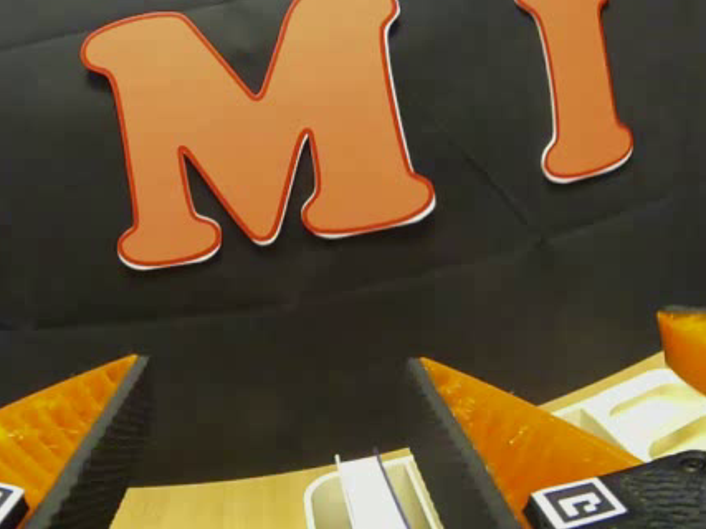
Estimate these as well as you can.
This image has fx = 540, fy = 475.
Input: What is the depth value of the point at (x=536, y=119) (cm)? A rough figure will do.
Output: 63cm.
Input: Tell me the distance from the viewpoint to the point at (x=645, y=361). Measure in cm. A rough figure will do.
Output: 79cm.
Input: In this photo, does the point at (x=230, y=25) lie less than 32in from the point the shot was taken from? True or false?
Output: True.
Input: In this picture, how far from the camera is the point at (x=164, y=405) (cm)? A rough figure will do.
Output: 65cm.
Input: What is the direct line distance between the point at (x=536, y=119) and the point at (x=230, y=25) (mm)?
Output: 407mm.
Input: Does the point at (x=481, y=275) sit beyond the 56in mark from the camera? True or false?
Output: False.
